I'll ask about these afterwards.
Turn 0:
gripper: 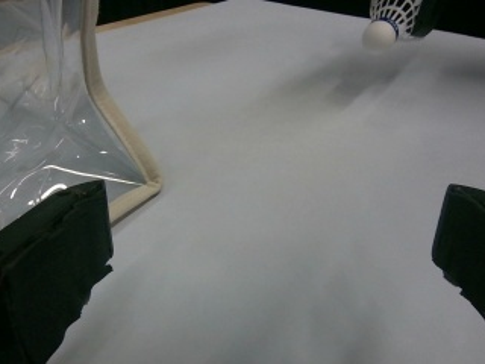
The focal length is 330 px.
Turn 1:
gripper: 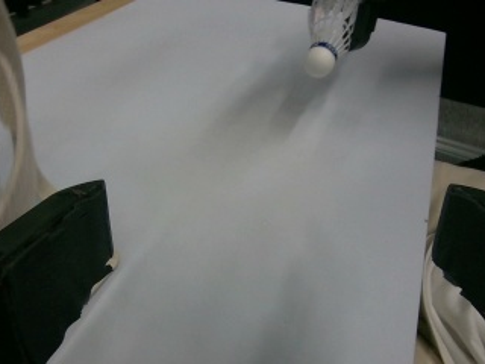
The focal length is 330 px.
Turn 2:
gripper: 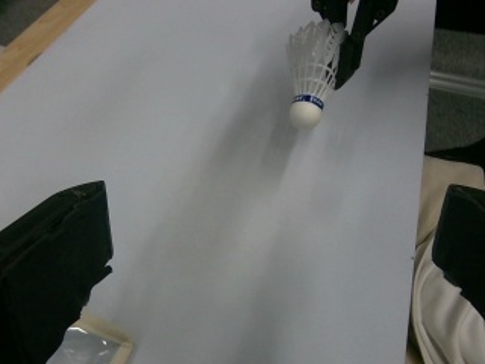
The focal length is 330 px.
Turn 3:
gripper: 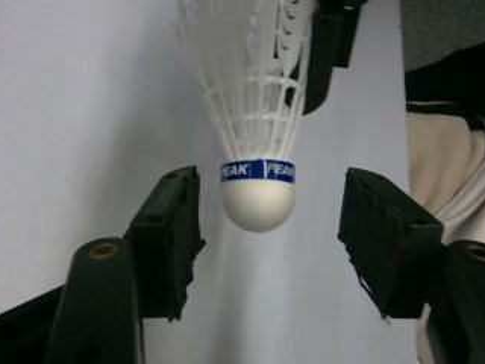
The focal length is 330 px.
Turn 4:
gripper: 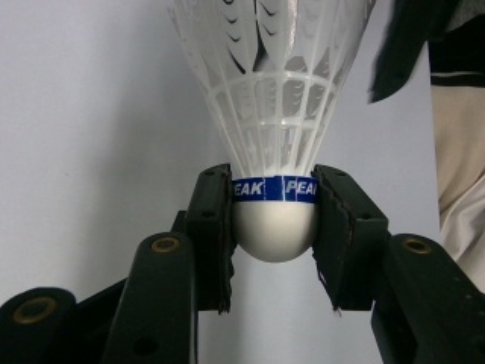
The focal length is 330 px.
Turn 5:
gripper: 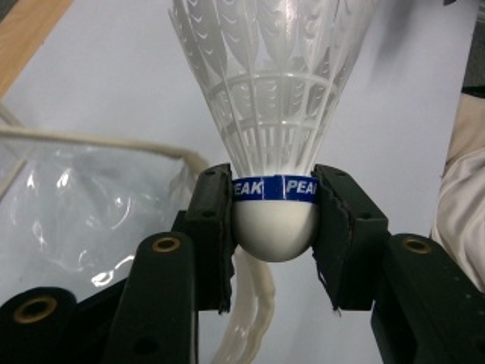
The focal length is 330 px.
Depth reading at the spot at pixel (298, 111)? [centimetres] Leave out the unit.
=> 8.6
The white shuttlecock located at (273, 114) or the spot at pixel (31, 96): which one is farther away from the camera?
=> spot at pixel (31, 96)
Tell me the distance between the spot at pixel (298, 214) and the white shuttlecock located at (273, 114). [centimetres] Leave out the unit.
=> 2.8
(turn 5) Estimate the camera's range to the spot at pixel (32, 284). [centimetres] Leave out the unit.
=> 31.6
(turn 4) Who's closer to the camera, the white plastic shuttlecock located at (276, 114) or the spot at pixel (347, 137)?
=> white plastic shuttlecock located at (276, 114)
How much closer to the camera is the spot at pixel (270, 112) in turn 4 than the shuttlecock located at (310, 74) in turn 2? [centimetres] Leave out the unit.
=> 18.2
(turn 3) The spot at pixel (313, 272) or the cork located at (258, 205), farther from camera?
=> spot at pixel (313, 272)
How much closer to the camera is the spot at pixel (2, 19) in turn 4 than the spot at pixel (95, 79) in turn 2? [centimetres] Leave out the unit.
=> 19.8
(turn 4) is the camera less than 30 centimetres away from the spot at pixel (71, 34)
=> yes
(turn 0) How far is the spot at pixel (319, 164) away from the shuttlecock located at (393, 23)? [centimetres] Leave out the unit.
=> 13.8
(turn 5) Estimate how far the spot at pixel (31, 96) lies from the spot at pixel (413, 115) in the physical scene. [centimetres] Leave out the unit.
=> 44.4
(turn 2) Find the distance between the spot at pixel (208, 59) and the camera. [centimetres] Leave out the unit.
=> 42.4
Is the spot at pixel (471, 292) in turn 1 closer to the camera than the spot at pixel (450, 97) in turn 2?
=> yes
